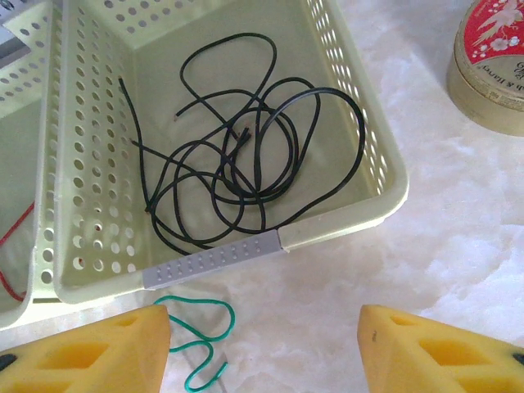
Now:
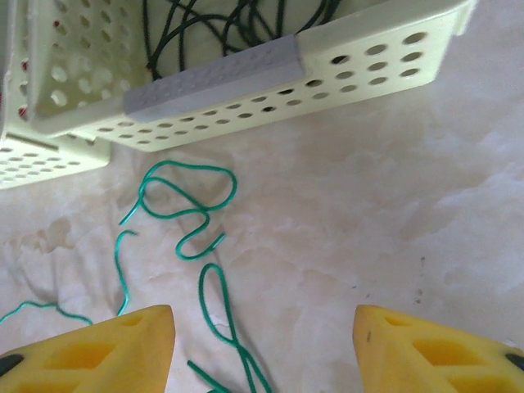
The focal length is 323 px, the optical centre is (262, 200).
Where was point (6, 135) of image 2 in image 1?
[33, 300]
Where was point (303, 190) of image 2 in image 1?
[292, 317]
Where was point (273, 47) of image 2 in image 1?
[261, 238]
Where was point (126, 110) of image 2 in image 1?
[146, 284]
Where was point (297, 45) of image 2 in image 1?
[279, 237]
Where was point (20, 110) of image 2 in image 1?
[43, 274]
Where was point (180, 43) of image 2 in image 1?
[174, 191]
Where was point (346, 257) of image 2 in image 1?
[337, 377]
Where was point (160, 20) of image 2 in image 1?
[155, 169]
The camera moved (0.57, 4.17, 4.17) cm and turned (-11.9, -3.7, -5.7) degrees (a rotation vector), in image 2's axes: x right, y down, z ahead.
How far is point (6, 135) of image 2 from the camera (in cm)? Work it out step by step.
Match in image 1: (33, 300)
Lens distortion: small
With the camera's turn undone = (33, 300) rotated by (11.9, 3.7, 5.7) degrees = (65, 207)
Disparity in y = 207 − 135 = 72 px
Pixels from centre = 207 − 200 = 7 px
Depth = (focal length × move down − pixels from centre × move ahead) ÷ disparity = (323 × 4.17 − 7 × 4.17) ÷ 72 = (1346.91 − 29.19) ÷ 72 = 1317.72 ÷ 72 = 18.3 cm
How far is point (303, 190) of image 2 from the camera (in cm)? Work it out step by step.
Match in image 1: (292, 317)
Lens distortion: small
With the camera's turn undone = (292, 317) rotated by (11.9, 3.7, 5.7) degrees = (303, 249)
Disparity in y = 249 − 190 = 59 px
Pixels from centre = 249 − 200 = 49 px
Depth = (focal length × move down − pixels from centre × move ahead) ÷ disparity = (323 × 4.17 − 49 × 4.17) ÷ 59 = (1346.91 − 204.33) ÷ 59 = 1142.58 ÷ 59 = 19.4 cm
